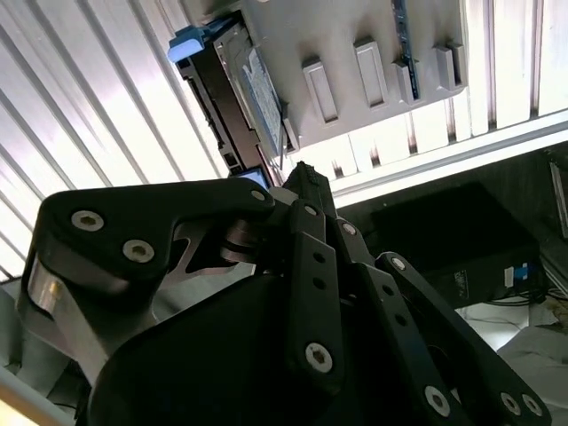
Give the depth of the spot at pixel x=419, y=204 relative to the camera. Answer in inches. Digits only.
51.5
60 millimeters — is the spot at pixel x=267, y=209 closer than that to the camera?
no
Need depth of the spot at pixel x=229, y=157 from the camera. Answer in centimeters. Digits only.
19.7
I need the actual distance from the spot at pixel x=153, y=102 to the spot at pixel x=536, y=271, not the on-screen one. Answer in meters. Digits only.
1.248
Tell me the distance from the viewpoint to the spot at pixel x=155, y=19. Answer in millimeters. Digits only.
293
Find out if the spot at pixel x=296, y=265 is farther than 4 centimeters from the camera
yes
